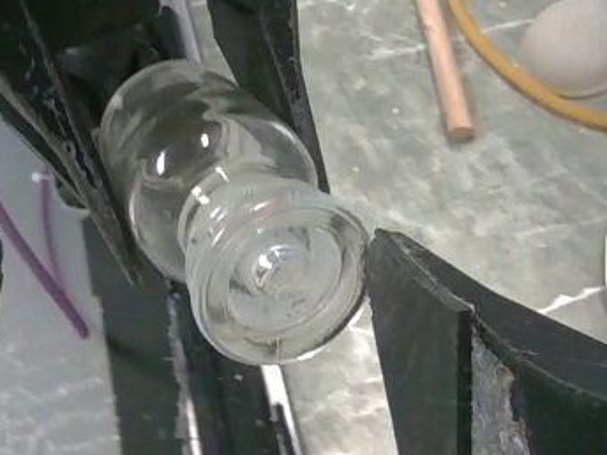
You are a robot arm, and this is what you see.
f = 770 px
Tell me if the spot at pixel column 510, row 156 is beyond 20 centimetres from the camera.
yep

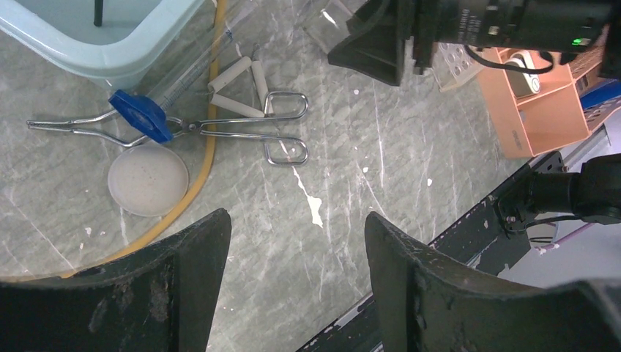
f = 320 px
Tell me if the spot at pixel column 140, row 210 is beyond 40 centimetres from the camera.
nope

